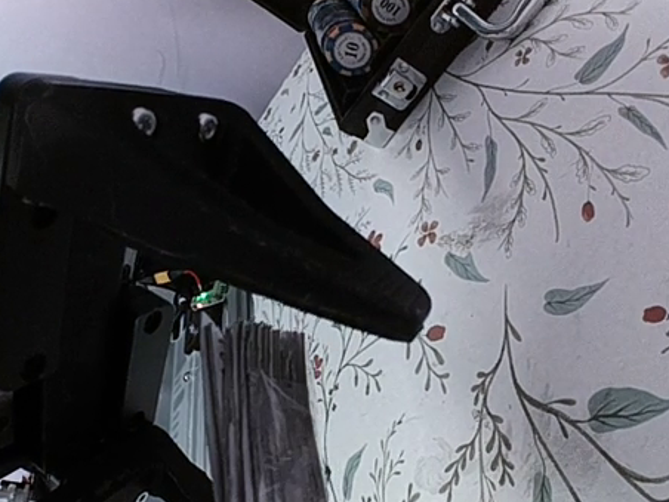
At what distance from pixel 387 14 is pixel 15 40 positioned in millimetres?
502

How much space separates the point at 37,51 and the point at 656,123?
66.7cm

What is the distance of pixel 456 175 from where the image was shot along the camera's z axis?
0.245 m

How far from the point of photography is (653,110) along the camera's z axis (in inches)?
6.20

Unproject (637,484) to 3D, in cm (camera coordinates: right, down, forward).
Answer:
(8.9, 6.5, 11.7)

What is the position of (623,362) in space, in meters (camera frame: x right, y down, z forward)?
(0.091, 0.033, 0.138)

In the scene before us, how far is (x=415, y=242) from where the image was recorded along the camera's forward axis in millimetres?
255

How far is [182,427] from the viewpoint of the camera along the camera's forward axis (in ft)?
1.398

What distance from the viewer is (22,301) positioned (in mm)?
92

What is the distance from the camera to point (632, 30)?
0.175 meters

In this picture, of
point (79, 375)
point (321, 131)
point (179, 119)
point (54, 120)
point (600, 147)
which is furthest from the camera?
point (321, 131)

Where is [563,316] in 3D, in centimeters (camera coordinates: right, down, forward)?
(8.1, 2.2, 16.5)

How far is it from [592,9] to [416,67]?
11.1 centimetres

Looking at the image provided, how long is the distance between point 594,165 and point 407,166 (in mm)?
124

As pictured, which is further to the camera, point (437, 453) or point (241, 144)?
point (437, 453)

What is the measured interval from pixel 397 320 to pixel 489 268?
0.131 m

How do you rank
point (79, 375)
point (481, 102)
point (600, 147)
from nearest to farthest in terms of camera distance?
1. point (79, 375)
2. point (600, 147)
3. point (481, 102)

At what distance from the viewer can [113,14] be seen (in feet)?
1.750

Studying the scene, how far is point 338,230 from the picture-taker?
0.335 ft

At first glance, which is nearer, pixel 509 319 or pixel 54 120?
pixel 54 120

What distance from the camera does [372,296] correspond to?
0.083 meters

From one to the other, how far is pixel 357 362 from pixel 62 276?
17.9 cm

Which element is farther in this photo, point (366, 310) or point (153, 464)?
point (153, 464)
